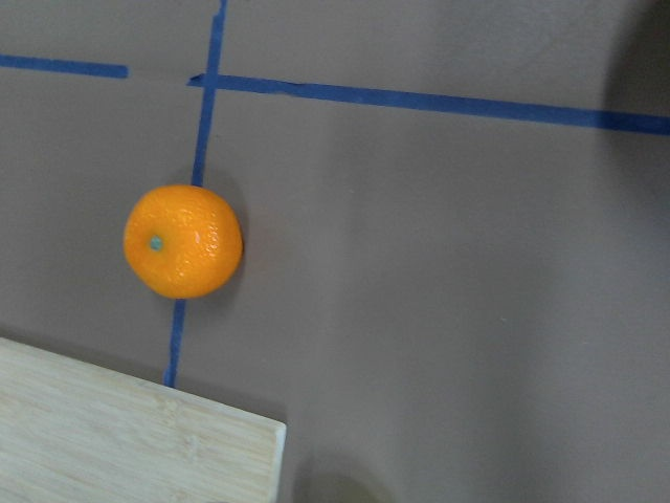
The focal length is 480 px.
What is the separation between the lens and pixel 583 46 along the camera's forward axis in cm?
27.9

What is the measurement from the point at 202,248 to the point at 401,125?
0.488 ft

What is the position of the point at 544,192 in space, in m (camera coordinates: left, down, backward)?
(-0.125, -0.034, -0.289)

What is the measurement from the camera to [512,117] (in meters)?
0.292

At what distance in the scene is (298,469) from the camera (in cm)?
34.5

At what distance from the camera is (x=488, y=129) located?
0.296m

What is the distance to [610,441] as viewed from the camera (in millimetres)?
286

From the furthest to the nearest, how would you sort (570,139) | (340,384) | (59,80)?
(59,80) > (340,384) > (570,139)

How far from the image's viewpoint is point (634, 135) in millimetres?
274

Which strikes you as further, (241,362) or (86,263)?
(86,263)

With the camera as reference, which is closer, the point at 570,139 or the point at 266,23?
the point at 570,139

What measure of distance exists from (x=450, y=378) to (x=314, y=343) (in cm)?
9.4

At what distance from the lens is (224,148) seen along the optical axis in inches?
13.72

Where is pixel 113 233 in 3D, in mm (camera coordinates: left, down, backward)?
(175, -13, -381)

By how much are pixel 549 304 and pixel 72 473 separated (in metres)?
0.378

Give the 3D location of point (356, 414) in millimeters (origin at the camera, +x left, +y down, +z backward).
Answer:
(-14, 112, -331)

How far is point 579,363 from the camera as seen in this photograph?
28.9 centimetres

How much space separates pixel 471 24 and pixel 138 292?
0.303 m

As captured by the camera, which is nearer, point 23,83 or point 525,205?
point 525,205

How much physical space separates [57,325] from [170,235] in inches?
7.05

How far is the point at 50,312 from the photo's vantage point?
15.88 inches

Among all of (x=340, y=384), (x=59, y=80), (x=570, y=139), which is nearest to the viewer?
(x=570, y=139)

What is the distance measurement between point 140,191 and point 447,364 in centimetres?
25.8
